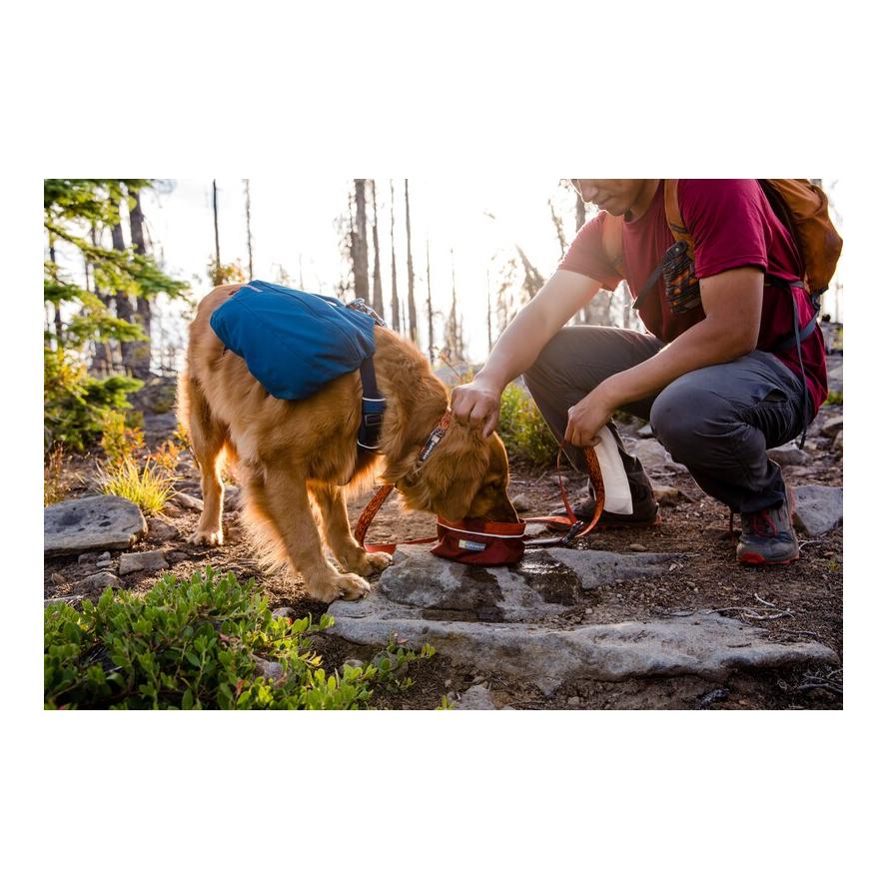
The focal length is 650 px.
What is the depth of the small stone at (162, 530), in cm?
397.5
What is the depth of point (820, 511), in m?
3.453
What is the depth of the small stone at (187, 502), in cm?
478.9
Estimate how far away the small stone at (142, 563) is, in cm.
332.8
